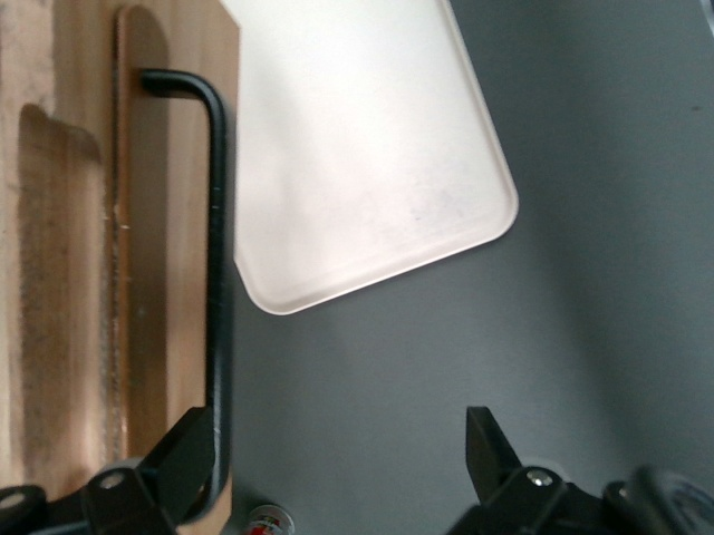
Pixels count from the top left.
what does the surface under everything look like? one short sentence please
it's a plain, smooth grey surface.
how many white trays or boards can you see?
just one
Out of the spot at (x=98, y=132) and the spot at (x=443, y=291), which one is the farther away?
spot at (x=443, y=291)
Which is farther away in this picture, the spot at (x=504, y=419) or the handle at (x=220, y=280)?
spot at (x=504, y=419)
Which is further into the scene, the spot at (x=42, y=433) or the spot at (x=223, y=329)?
spot at (x=223, y=329)
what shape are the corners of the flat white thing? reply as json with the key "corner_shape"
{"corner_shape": "rounded"}
Does the spot at (x=128, y=227) appear closer to the camera than the spot at (x=293, y=468) in this picture?
yes
